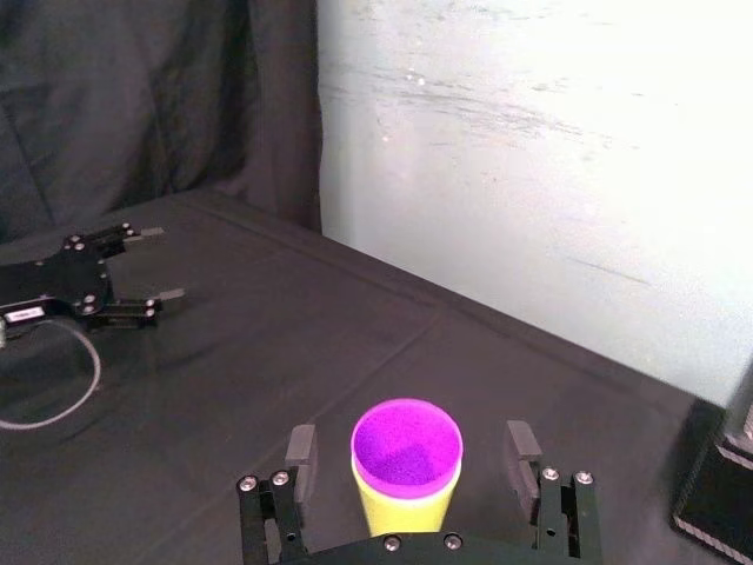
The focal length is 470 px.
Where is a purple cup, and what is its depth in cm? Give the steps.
Position in the image: (406, 441)
Endpoints: (353, 457), (461, 439)
Size in the image = sqrt((461 - 353)^2 + (457 - 439)^2) = 109 px
Physical size ≈ 6.2 cm
Depth = focal length * physical size / size in the image = 470 * 6.2 / 109 = 26.7 cm
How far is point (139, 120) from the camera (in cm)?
74.4
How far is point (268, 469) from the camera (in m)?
0.359
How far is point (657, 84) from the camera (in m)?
0.555
